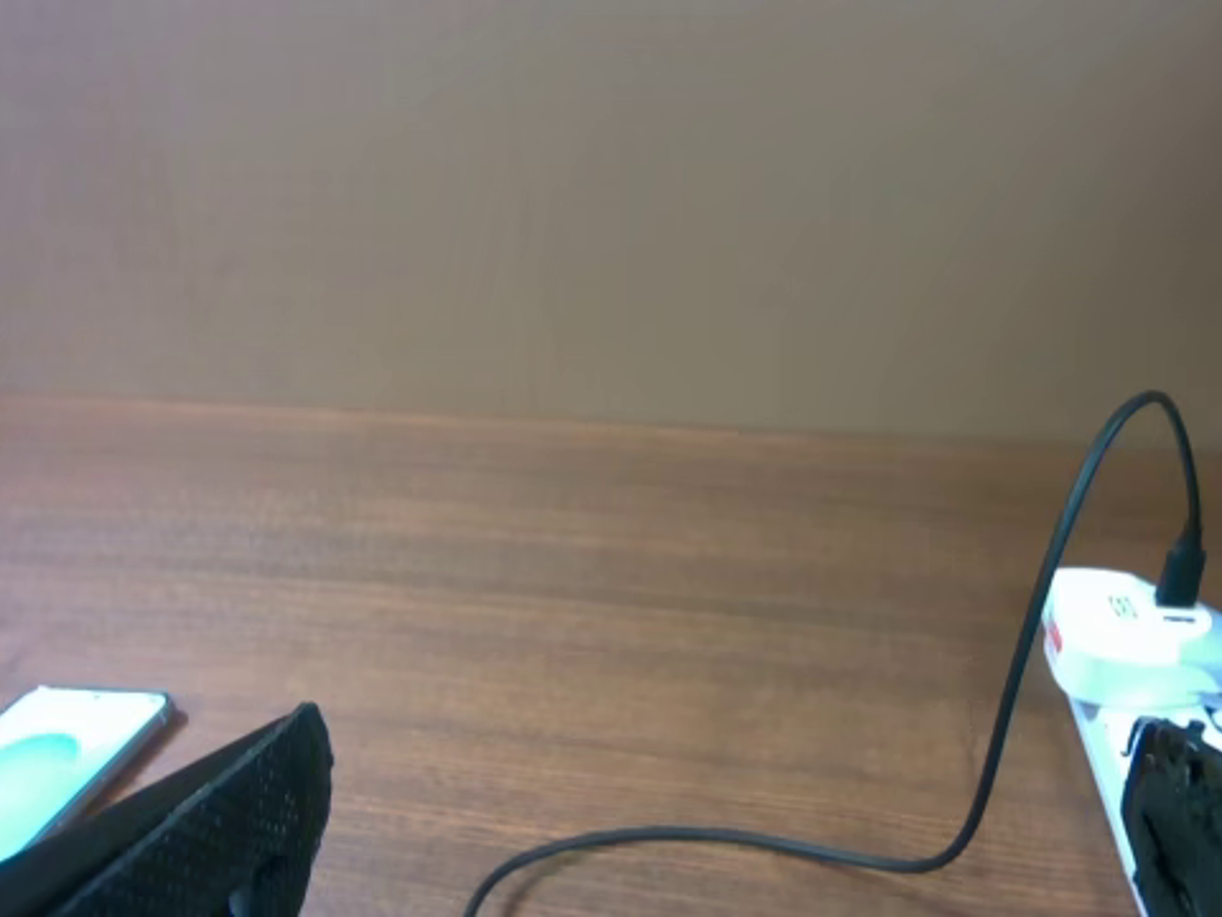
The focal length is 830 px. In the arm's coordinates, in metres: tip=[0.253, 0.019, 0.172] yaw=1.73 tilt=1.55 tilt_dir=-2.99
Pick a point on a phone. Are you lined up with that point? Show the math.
Phone: at (21, 778)
Where the gripper would land if lowered straight down: below the picture
Gap right in the picture ≈ -0.272 m
Gap up in the picture ≈ 0.160 m
Picture right, in the arm's axes = (cos(yaw), sin(yaw)) = (cos(1.73), sin(1.73)) = (-0.159, 0.987)
Picture up, in the arm's axes = (-sin(yaw), cos(yaw)) = (-0.987, -0.159)
Move = gap right · picture right + gap up · picture up = -0.272 · (-0.159, 0.987) + 0.160 · (-0.987, -0.159) = (-0.115, -0.294) m
Goal = tip + move = (0.253, 0.019) + (-0.115, -0.294) = (0.138, -0.275) m
Distance to move = √((-0.115)² + (-0.294)²) = 0.316 m
Lined up (within 0.02 m)? 0.316 ≥ 0.02, so no
